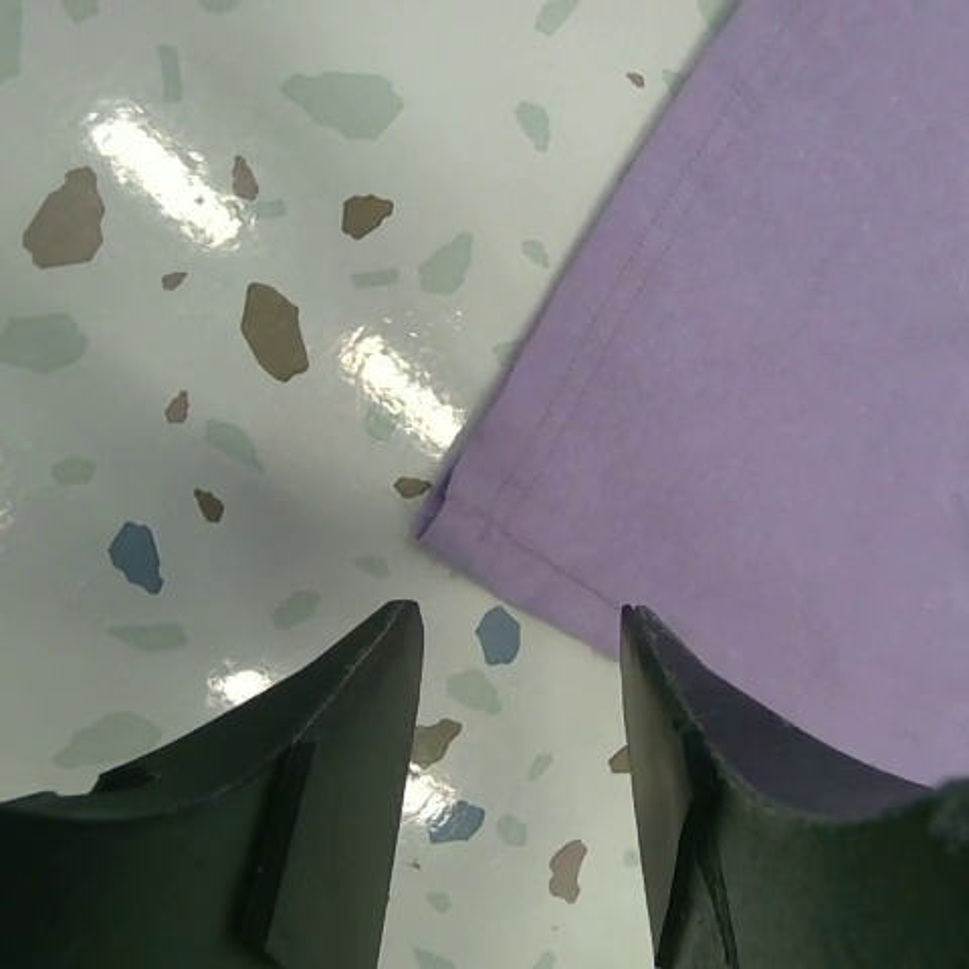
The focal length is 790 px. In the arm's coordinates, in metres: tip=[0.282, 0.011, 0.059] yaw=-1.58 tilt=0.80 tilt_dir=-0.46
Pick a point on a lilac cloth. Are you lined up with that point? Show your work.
Lilac cloth: pixel (846, 398)
Where the gripper would land, going straight down: (441, 562)
Offset right in the picture ≈ 0.130 m
Offset up in the picture ≈ 0.040 m
Picture right, in the arm's axes = (cos(yaw), sin(yaw)) = (cos(-1.58), sin(-1.58)) = (-0.009, -1.000)
Picture up, in the arm's axes = (-sin(yaw), cos(yaw)) = (1.000, -0.009)
Move = offset right * picture right + offset up * picture up = 0.130 * (-0.009, -1.000) + 0.040 * (1.000, -0.009) = (0.039, -0.130) m
Goal = tip + move = (0.282, 0.011) + (0.039, -0.130) = (0.321, -0.119) m
Distance to move = sqrt(0.039^2 + (-0.130)^2) = 0.136 m
Lined up (within 0.02 m)? 0.136 >= 0.02, so no
